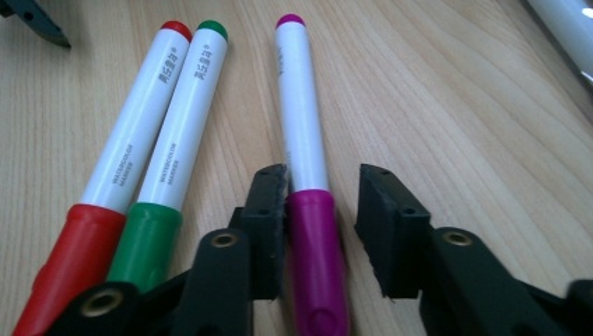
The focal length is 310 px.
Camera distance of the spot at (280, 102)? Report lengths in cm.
It's roughly 13.3 centimeters from the lens.
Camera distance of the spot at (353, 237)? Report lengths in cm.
It's roughly 10.8 centimeters from the lens.
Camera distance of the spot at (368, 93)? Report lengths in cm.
It's roughly 13.6 centimeters from the lens.
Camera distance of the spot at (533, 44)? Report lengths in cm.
It's roughly 15.2 centimeters from the lens.
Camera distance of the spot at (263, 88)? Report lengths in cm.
It's roughly 13.6 centimeters from the lens.
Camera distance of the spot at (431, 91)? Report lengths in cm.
It's roughly 13.7 centimeters from the lens.
